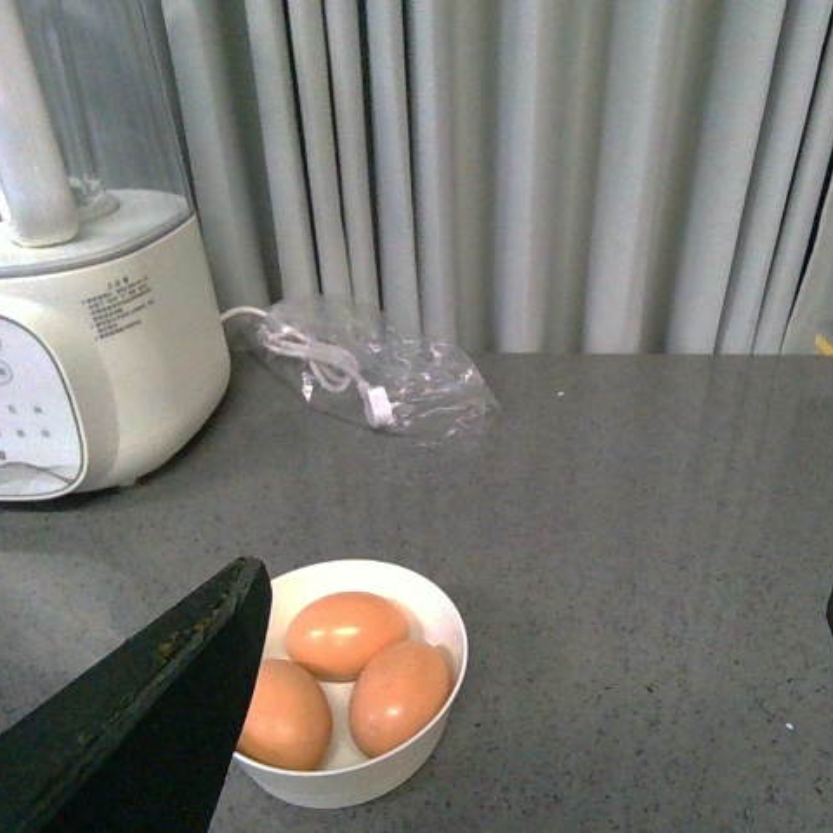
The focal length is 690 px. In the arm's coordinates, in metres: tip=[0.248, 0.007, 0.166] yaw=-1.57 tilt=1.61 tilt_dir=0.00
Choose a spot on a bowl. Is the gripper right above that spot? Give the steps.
Bowl: pixel (347, 780)
Spot straight below the gripper: below the picture
Offset right in the picture ≈ -0.064 m
Offset up in the picture ≈ 0.093 m
Picture right, in the arm's axes = (cos(yaw), sin(yaw)) = (cos(-1.57), sin(-1.57)) = (0.001, -1.000)
Picture up, in the arm's axes = (-sin(yaw), cos(yaw)) = (1.000, 0.001)
Move = offset right * picture right + offset up * picture up = -0.064 * (0.001, -1.000) + 0.093 * (1.000, 0.001) = (0.093, 0.064) m
Target = tip + move = (0.248, 0.007) + (0.093, 0.064) = (0.341, 0.071) m
Distance to move = sqrt(0.093^2 + 0.064^2) = 0.113 m
Lined up (within 0.02 m)? 0.113 >= 0.02, so no
